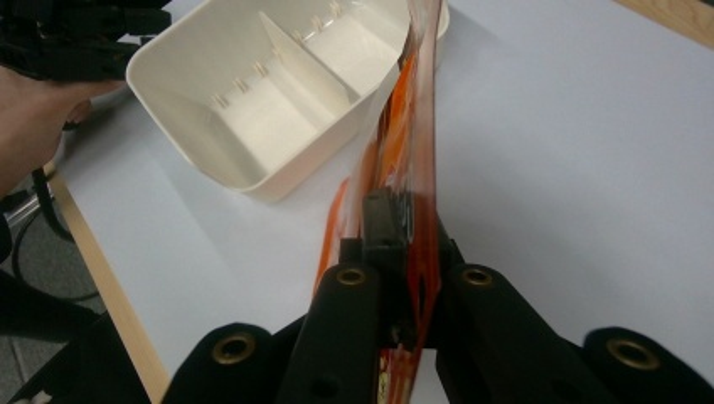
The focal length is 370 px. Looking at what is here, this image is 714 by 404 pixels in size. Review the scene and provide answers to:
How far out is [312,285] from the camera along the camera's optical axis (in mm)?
289

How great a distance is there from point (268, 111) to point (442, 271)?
310 millimetres

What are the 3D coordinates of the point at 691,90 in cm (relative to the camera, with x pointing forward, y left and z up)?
(29.0, -26.6, 8.9)

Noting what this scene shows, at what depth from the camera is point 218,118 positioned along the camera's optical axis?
0.358 metres

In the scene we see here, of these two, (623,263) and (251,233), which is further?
(251,233)

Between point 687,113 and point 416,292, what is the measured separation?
1.088ft

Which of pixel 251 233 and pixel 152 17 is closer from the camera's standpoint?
pixel 251 233

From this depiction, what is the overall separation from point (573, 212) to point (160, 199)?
1.159 feet

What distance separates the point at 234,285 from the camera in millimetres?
300

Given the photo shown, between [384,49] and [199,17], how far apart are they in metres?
0.166

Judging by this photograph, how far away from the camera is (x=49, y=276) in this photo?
1.085 metres

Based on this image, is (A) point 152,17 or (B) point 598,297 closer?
(B) point 598,297

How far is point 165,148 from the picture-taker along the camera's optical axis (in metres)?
0.362

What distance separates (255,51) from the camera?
13.46 inches

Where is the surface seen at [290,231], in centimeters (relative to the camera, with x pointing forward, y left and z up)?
(30.8, 5.5, -2.5)

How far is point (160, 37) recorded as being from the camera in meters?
0.280

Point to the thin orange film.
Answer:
[411, 169]

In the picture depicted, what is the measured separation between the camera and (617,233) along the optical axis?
0.863 feet
